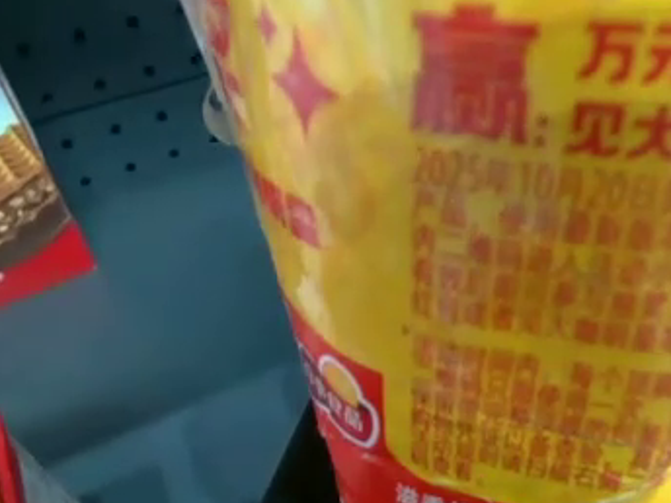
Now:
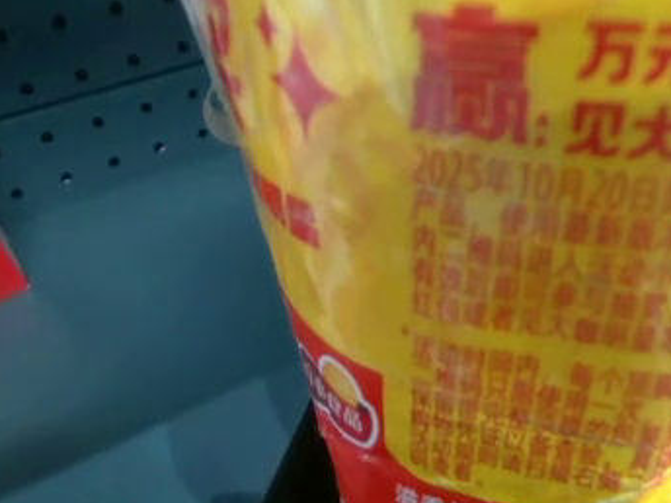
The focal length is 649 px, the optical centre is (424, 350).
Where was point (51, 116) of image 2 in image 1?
[121, 109]
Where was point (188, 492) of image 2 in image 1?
[240, 458]
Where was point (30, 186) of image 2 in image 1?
[97, 174]
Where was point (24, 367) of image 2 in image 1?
[90, 340]
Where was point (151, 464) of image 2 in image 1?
[206, 432]
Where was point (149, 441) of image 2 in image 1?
[204, 411]
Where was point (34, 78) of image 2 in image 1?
[107, 75]
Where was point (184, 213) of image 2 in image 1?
[236, 203]
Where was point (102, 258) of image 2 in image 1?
[161, 243]
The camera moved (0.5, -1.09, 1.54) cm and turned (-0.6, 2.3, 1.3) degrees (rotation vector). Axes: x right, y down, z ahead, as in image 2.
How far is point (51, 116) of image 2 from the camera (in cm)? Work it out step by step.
Match in image 1: (121, 109)
Lens distortion: small
Without the rotation = (121, 109) rotated by (0.6, -2.3, -1.3) degrees = (82, 104)
Shift in x = 82 − 51 = 31 px
Pixels from centre = 82 − 424 = -342 px
Depth = (focal length × move right − pixels from centre × move ahead) / shift = (649 × 0.5 − (-342) × 1.54) / 31 = (324.5 − (-526.68)) / 31 = 851.18 / 31 = 27.5 cm
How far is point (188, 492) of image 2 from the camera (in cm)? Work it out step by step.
Match in image 1: (240, 458)
Lens distortion: small
Without the rotation = (240, 458) rotated by (0.6, -2.3, -1.3) degrees = (214, 457)
Shift in y = 457 − 492 = -35 px
Pixels from centre = 457 − 350 = 107 px
Depth = (focal length × move down − pixels from centre × move ahead) / shift = (649 × (-1.09) − 107 × 1.54) / (-35) = (-707.41 − 164.78) / (-35) = -872.19 / (-35) = 24.9 cm
